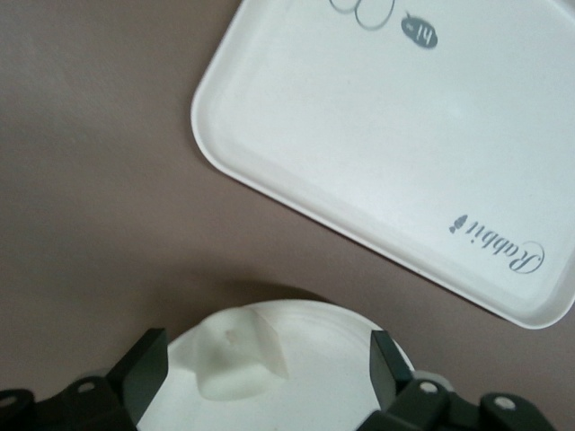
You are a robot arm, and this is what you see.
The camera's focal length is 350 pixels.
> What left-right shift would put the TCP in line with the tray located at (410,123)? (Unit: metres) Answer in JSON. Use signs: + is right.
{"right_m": 0.088}
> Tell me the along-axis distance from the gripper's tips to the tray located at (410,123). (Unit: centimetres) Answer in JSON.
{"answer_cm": 7.2}
